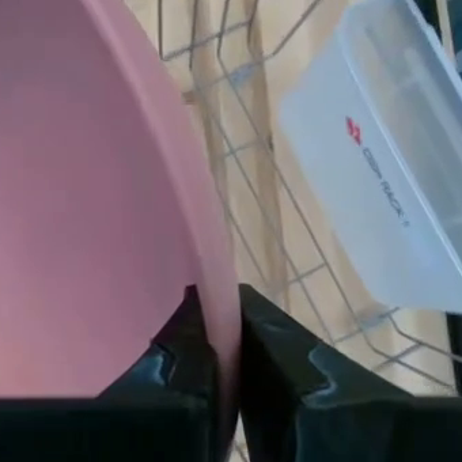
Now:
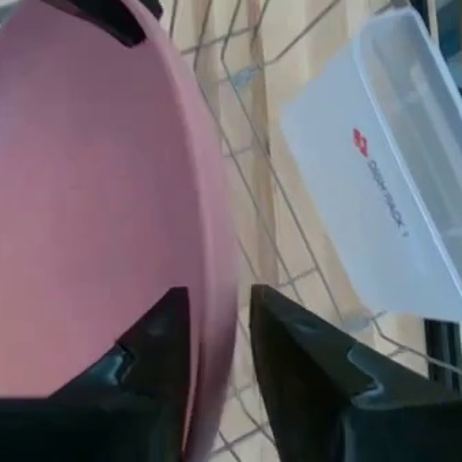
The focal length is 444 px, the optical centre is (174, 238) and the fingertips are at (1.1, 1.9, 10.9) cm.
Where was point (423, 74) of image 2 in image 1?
[419, 57]
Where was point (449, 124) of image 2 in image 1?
[450, 108]
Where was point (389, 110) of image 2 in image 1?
[382, 95]
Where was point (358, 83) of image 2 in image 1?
[345, 69]
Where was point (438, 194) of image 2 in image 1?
[442, 181]
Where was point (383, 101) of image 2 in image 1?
[375, 85]
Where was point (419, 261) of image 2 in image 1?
[422, 251]
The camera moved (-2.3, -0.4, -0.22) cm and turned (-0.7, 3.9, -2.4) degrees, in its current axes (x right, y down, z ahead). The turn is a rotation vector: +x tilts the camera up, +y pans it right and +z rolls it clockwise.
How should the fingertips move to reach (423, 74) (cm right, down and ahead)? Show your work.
In image 1: (419, 57)
Lens distortion: small
Corrected for the turn = (419, 57) rotated by (0.7, -3.9, 2.4) degrees = (389, 67)
Shift in x = 389 − 423 = -34 px
Pixels from centre = 389 − 174 = 215 px
Depth = (focal length × move right − pixels from centre × move ahead) / shift = (444 × (-2.3) − 215 × (-0.22)) / (-34) = (-1021.2 − (-47.3)) / (-34) = -973.9 / (-34) = 28.6 cm
Right of the camera ≈ 16.2 cm
Down from the camera ≈ -10.7 cm
Offset = (right, down, depth) − fingertips = (16.2, -10.7, 28.6) − (1.1, 1.9, 10.9) = (15.1, -12.6, 17.7) cm
If I closed now, would that point be between the fingertips? no
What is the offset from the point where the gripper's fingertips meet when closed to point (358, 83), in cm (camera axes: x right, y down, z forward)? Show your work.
In image 1: (345, 69)
Lens distortion: small
Corrected for the turn = (345, 69) rotated by (0.7, -3.9, 2.4) degrees = (319, 73)
Shift in x = 319 − 358 = -39 px
Pixels from centre = 319 − 174 = 145 px
Depth = (focal length × move right − pixels from centre × move ahead) / shift = (444 × (-2.3) − 145 × (-0.22)) / (-39) = (-1021.2 − (-31.9)) / (-39) = -989.3 / (-39) = 25.4 cm
Right of the camera = (x − centre x) × depth / focal length = (358 − 174) × 25.4 / 444 = 10.5 cm
Down from the camera = (y − centre y) × depth / focal length = (83 − 238) × 25.4 / 444 = -8.9 cm
Offset = (right, down, depth) − fingertips = (10.5, -8.9, 25.4) − (1.1, 1.9, 10.9) = (9.4, -10.8, 14.5) cm
If I closed now, would that point be between the fingertips? no
